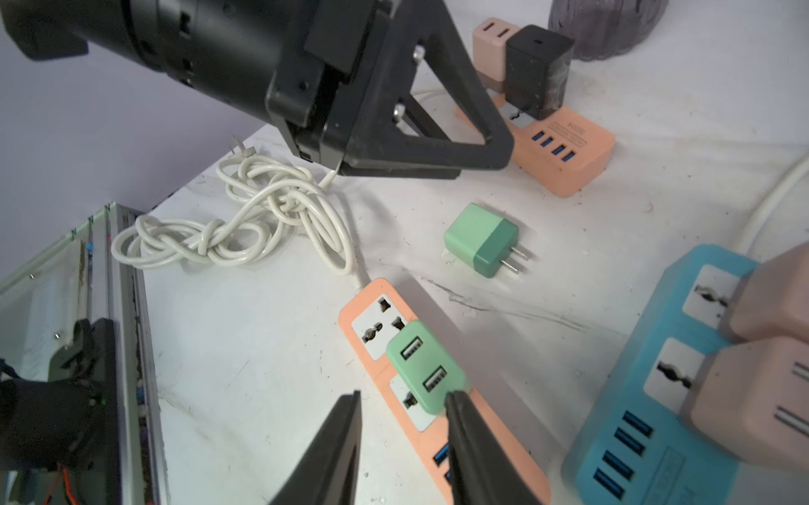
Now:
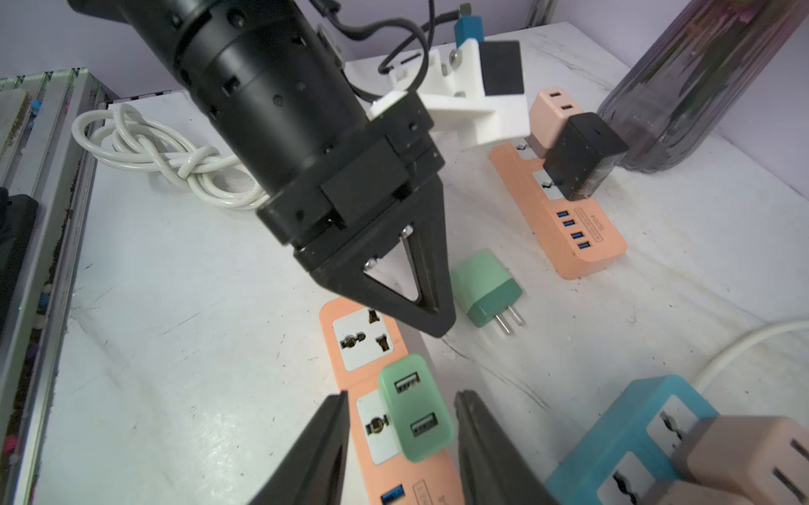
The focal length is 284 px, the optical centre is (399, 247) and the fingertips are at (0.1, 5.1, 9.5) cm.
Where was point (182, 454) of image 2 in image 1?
[270, 476]
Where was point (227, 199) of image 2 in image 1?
[242, 256]
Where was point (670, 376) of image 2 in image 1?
[696, 249]
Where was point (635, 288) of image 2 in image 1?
[644, 175]
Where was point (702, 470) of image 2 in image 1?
[745, 327]
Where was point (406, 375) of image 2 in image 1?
[409, 342]
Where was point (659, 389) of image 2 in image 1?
[686, 265]
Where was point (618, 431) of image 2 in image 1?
[654, 322]
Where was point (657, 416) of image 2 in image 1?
[692, 293]
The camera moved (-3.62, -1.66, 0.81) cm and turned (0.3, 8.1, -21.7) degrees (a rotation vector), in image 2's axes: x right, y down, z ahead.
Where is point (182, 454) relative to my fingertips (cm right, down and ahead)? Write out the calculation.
Same point in image 1: (270, 476)
Lens distortion: small, but non-square pixels can throw off triangulation
Estimated depth ≈ 18.3 cm
Right of the camera ≈ -14.1 cm
Down from the camera ≈ 12.5 cm
Offset = (right, down, depth) - fingertips = (-14.1, 12.5, 18.3) - (0.1, 5.1, 9.5) = (-14.2, 7.4, 8.8) cm
Is that point where the fingertips would close? no
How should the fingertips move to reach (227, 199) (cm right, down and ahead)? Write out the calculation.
Same point in image 1: (242, 256)
Lens distortion: small
Corrected for the turn = (242, 256) rotated by (-0.3, -8.1, 21.7) degrees = (194, 186)
Parallax in x = 194 - 227 = -33 px
Pixels from centre = 194 - 399 = -205 px
Depth = (focal length · move right - pixels from centre · move ahead) / parallax = (284 · (-3.62) - (-205) · 0.81) / (-33) = (-1028.08 - (-166.05)) / (-33) = -862.03 / (-33) = 26.1 cm
Right of the camera ≈ -15.8 cm
Down from the camera ≈ -4.1 cm
Offset = (right, down, depth) - fingertips = (-15.8, -4.1, 26.1) - (0.1, 5.1, 9.5) = (-15.9, -9.2, 16.6) cm
Is that point where the fingertips would close? no
